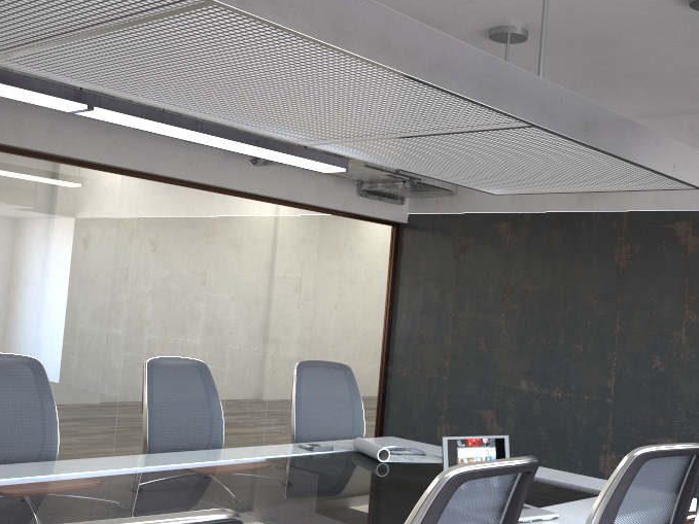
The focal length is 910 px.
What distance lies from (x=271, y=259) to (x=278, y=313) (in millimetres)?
505

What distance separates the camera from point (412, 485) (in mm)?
3989

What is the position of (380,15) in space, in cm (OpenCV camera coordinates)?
(10, -80, 296)

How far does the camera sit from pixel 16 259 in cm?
670

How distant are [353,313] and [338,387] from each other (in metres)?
3.70

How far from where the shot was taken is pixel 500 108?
346 centimetres

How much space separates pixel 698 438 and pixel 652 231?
1.75 m

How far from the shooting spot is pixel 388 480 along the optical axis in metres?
4.07

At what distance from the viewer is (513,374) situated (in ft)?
27.9

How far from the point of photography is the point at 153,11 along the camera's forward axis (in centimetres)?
268

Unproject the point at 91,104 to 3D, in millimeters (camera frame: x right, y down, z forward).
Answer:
(-1392, -850, 5007)

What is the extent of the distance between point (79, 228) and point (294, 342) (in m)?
2.45

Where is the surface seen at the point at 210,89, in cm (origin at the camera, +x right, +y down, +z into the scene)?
(-55, -68, 364)

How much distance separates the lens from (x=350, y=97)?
140 inches

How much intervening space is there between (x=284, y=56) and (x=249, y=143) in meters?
2.78

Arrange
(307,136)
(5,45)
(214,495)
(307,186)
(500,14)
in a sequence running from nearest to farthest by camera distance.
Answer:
1. (5,45)
2. (214,495)
3. (307,136)
4. (500,14)
5. (307,186)

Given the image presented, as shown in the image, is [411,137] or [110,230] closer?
[411,137]

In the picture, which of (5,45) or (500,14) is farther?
(500,14)

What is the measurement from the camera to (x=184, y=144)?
7.56 meters

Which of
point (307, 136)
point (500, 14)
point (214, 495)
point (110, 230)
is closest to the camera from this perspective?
point (214, 495)

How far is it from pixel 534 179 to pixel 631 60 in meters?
1.63

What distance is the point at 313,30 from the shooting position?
9.03 feet

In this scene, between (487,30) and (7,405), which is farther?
(487,30)
